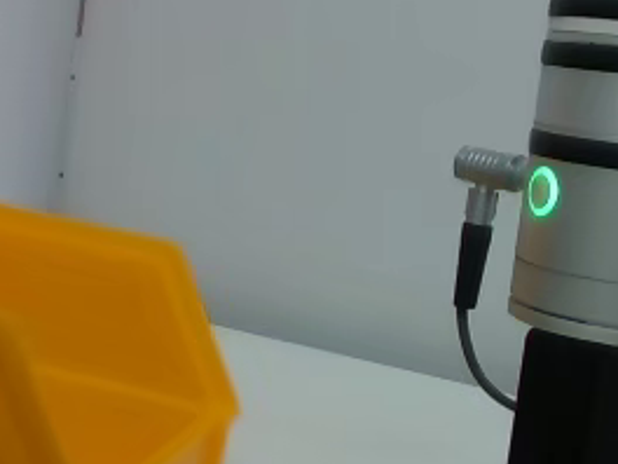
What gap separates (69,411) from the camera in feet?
1.841

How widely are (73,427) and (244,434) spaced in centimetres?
16.2

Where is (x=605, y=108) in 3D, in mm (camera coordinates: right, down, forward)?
(66, -27, 320)

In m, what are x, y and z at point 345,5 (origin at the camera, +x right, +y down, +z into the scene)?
(0.022, -0.139, 0.887)

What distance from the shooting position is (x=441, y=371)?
0.900m

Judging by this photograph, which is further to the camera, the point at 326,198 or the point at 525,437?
the point at 326,198

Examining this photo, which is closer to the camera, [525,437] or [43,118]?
[525,437]

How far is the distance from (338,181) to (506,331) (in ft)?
0.466

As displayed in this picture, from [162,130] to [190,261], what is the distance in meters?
0.087

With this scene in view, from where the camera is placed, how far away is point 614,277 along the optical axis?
322 millimetres

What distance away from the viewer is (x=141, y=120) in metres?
0.938

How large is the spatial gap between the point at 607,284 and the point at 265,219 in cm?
60.6

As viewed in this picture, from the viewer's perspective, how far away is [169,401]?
0.554 meters

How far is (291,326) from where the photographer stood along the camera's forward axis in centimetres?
92.4

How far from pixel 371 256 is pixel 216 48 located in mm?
165

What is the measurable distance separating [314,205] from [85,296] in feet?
1.192

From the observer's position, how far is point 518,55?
85.9cm

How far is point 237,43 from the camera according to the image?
911 mm

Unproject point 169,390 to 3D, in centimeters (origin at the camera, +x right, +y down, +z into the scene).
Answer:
(-5.5, 6.2, 55.7)

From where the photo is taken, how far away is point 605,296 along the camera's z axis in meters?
0.324
